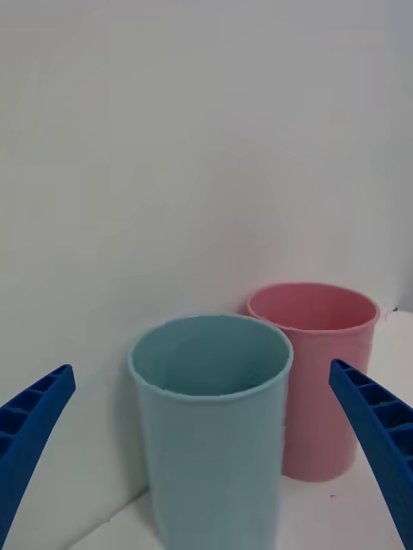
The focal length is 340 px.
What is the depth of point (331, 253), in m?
0.622
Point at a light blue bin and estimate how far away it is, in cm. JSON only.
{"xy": [212, 409], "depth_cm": 27.4}
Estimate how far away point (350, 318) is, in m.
0.470
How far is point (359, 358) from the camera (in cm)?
39.2
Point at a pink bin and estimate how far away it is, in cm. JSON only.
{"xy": [317, 438], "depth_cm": 41.4}
